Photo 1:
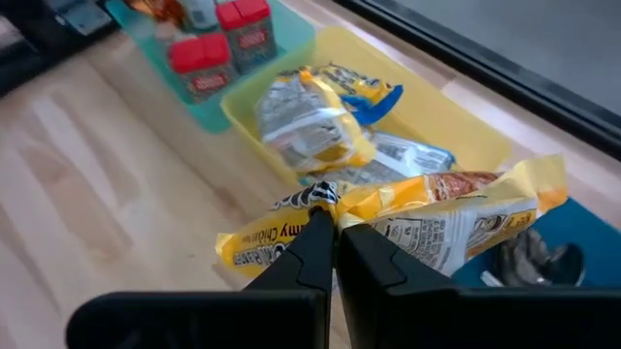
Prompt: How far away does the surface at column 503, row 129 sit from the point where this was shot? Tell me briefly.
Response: The surface at column 503, row 129 sits about 38.9 cm away.

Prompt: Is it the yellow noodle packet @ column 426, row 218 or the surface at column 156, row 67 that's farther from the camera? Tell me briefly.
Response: Probably the surface at column 156, row 67.

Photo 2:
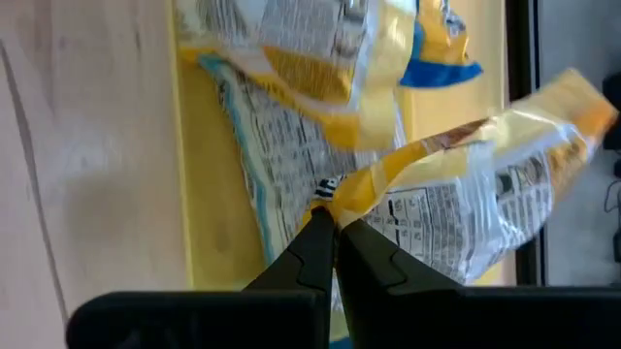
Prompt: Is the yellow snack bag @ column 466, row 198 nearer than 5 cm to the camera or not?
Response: No

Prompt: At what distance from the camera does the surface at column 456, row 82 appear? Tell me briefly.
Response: Roughly 17.7 cm.

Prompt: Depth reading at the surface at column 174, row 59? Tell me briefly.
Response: The surface at column 174, row 59 sits about 17.1 cm away.

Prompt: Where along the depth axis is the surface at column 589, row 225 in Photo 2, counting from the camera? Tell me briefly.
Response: That's 190.1 cm.

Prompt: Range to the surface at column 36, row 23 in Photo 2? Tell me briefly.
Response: It's 14.6 cm away.

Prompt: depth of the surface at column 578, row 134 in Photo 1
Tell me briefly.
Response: About 37.7 cm.

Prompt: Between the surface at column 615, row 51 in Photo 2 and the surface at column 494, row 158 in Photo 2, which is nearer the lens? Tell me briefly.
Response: Pretty sure it's the surface at column 494, row 158 in Photo 2.

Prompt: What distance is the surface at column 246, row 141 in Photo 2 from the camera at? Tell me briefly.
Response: Estimated at 16.7 cm.

